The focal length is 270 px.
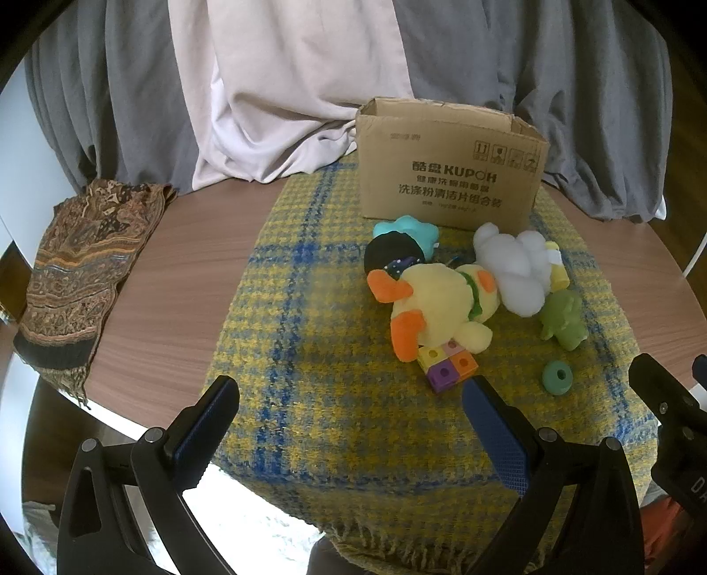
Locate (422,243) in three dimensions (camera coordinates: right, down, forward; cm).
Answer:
(8.3, -6.4, 30.0)

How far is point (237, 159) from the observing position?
0.440 metres

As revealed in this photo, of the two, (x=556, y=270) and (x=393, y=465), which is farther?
(x=556, y=270)

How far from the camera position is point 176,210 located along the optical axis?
503 mm

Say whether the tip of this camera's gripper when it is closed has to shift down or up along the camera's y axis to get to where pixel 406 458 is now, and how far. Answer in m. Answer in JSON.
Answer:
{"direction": "down", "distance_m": 0.089}

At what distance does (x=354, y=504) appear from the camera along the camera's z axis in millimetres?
176

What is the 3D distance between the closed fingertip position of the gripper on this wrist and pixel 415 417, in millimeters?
111

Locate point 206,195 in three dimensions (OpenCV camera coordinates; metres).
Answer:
(-0.322, -0.234, 0.517)

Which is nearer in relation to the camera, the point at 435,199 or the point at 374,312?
the point at 374,312

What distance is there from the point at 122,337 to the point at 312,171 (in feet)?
1.480

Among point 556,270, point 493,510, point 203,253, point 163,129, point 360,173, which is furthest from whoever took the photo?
point 163,129

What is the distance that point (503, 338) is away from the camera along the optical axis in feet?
0.783

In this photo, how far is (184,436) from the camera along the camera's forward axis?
64 mm

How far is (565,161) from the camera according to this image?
391 mm

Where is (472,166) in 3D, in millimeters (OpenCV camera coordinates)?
(142, -155, 266)

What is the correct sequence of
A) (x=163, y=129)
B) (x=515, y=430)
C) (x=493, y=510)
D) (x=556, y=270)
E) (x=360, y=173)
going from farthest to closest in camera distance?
1. (x=163, y=129)
2. (x=360, y=173)
3. (x=556, y=270)
4. (x=493, y=510)
5. (x=515, y=430)

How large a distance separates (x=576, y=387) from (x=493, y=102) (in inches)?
21.05

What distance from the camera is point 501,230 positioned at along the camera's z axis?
323 mm

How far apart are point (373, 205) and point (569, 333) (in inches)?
11.23

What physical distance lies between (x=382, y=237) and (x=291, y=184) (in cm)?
29.9

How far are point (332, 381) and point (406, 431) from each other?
0.078 metres

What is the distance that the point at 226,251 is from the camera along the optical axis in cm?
37.0

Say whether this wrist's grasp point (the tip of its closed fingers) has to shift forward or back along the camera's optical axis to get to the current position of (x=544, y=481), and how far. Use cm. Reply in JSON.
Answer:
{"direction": "back", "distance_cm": 8.6}

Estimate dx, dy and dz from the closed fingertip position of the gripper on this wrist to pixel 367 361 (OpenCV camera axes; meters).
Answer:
(0.016, 0.020, 0.110)

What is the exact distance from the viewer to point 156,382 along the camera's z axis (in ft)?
0.799

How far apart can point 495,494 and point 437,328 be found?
15.1cm

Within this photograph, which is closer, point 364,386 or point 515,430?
point 515,430
